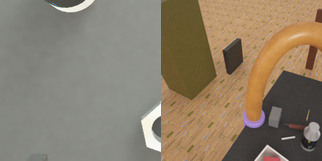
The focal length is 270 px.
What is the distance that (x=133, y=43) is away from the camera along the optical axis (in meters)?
0.204

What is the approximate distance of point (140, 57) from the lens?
20.3 cm

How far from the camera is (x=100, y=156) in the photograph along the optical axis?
8.42 inches

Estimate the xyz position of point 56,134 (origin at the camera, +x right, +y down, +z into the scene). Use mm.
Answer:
(-19, 43, 222)

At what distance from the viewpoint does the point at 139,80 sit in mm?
204

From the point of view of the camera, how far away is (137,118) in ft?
0.675

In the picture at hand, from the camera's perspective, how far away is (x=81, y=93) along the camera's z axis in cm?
21.6

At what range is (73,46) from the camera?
21.6cm

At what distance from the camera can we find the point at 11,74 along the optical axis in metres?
0.230

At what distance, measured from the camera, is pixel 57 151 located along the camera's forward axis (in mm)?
222
